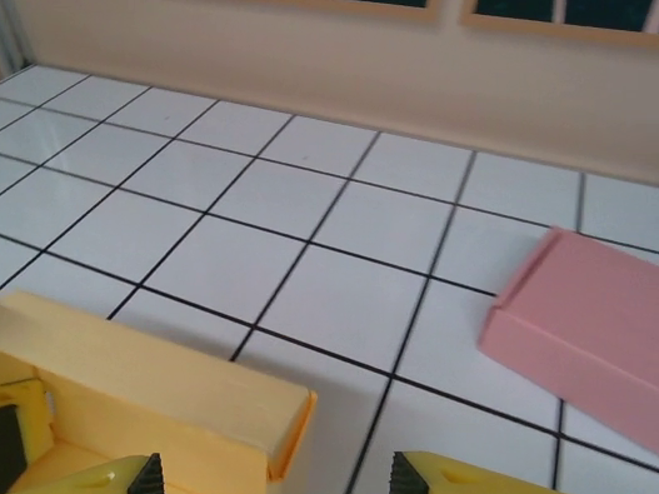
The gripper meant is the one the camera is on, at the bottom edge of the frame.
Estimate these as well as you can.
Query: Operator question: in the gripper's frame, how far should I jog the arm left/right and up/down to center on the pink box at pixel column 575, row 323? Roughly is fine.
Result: The sideways and vertical offset from the gripper's axis to the pink box at pixel column 575, row 323 is 18 cm to the right and 7 cm down.
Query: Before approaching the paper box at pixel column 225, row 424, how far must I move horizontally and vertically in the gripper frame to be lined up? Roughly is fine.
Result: Shift 2 cm to the left and 4 cm down.
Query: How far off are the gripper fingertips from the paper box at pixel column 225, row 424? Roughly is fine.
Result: Roughly 8 cm.
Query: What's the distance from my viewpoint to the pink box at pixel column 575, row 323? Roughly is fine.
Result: About 29 cm.
